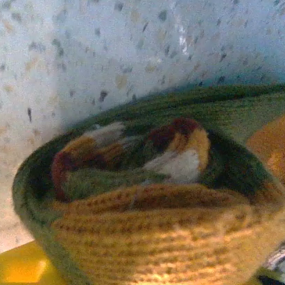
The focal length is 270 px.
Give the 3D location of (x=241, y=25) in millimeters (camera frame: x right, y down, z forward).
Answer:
(31, -37, 88)

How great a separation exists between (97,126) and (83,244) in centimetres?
3.4

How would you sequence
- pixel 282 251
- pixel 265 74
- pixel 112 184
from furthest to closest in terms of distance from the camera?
pixel 282 251 > pixel 265 74 > pixel 112 184

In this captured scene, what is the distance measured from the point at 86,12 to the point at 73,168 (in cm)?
3.7

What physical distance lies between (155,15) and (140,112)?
0.026 meters

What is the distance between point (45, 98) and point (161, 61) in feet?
0.116

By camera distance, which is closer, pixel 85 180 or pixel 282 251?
pixel 85 180

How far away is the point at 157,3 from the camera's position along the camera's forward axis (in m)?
0.070

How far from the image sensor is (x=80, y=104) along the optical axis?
0.074 m

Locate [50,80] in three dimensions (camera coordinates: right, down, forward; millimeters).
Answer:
(-23, -16, 66)

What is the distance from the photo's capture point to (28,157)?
0.074 meters

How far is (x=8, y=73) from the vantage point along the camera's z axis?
0.060 m

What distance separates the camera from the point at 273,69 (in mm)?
108

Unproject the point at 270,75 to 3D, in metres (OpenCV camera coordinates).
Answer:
(0.049, -0.026, 0.110)

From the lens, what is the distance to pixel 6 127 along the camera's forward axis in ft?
0.218

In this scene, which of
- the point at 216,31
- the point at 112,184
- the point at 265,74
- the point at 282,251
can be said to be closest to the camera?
the point at 112,184

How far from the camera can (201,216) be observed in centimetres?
4.9

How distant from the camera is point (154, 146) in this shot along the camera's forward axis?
2.84 inches

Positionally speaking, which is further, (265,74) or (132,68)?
(265,74)

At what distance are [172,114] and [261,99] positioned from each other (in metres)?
0.028

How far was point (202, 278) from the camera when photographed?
0.166 feet

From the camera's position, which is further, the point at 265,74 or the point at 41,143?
the point at 265,74
